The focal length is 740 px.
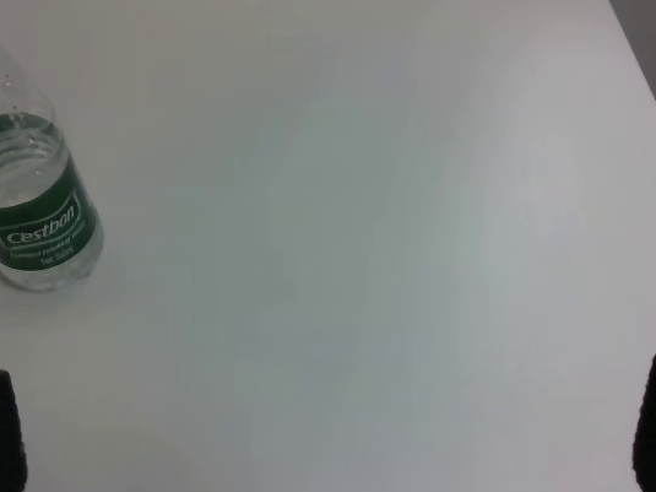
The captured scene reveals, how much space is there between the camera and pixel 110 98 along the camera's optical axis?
511 mm

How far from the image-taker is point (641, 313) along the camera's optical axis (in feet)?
1.406

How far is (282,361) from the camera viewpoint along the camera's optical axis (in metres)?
0.400

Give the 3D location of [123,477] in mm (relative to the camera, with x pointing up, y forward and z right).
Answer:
(-112, 360, -98)

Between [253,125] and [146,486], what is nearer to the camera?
[146,486]

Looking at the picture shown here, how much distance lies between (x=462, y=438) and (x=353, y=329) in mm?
81

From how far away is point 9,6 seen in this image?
0.562 meters

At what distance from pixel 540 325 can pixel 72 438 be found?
10.02 inches

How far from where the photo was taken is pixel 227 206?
0.460m

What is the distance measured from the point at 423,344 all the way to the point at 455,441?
0.056 m

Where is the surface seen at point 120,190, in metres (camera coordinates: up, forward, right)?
(0.034, 0.464, -0.129)

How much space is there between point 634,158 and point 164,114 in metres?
0.314

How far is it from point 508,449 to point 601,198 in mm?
185

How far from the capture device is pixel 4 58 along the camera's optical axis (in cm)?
33.1

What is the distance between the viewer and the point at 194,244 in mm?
442

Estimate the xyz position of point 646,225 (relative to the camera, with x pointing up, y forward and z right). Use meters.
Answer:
(0.013, 0.467, 0.196)

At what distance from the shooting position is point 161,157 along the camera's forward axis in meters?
0.481

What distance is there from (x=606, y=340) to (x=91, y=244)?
0.948ft

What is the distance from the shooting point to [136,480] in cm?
36.0

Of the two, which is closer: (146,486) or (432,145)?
(146,486)
